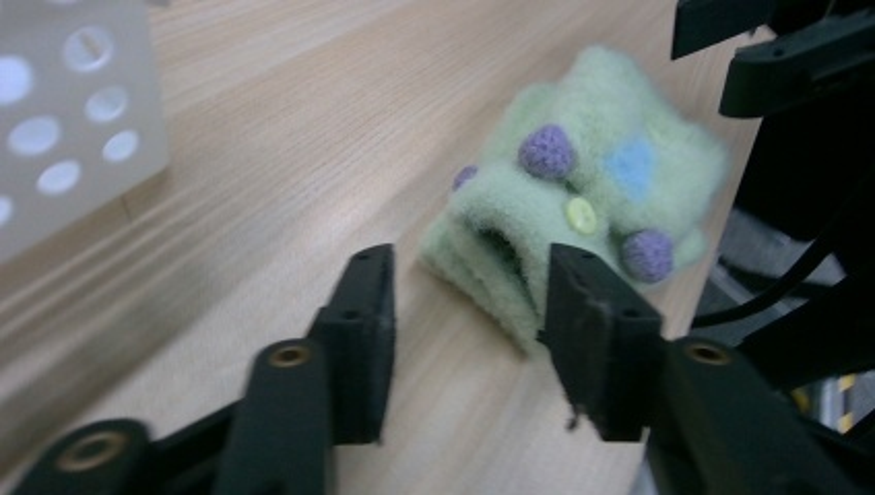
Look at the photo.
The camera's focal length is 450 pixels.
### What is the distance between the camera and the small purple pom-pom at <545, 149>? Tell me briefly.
13cm.

